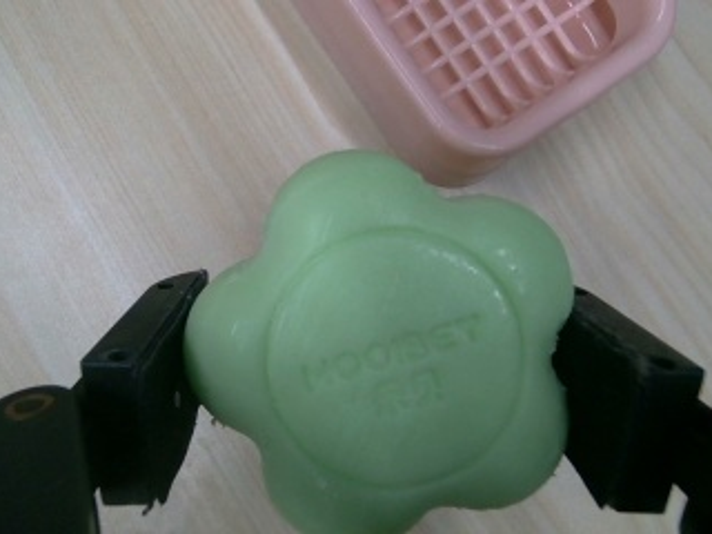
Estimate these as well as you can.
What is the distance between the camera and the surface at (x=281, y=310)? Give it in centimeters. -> Close to 6.8cm.
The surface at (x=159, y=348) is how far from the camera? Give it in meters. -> About 0.069m.
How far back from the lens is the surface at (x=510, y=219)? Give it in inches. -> 3.0in.
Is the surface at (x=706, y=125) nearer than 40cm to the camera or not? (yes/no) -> Yes
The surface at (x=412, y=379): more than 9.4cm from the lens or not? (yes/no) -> No
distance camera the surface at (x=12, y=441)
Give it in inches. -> About 2.1in from the camera.
